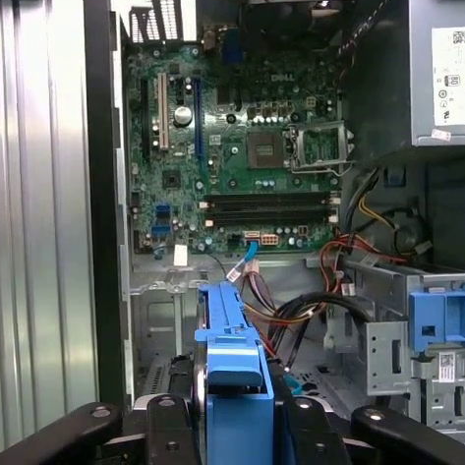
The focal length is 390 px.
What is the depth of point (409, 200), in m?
0.466
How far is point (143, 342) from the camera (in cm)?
47.7
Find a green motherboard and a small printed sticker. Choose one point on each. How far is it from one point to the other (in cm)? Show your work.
Green motherboard: at (239, 143), depth ≈ 45.6 cm
Small printed sticker: at (448, 357), depth ≈ 31.4 cm
Difference across the image ≈ 25.9 cm
Depth difference = 45.6 - 31.4 = 14.2 cm
Distance = √(difference across the image² + depth difference²) = √(25.9² + 14.2²) = 29.5 cm
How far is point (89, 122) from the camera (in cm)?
30.2
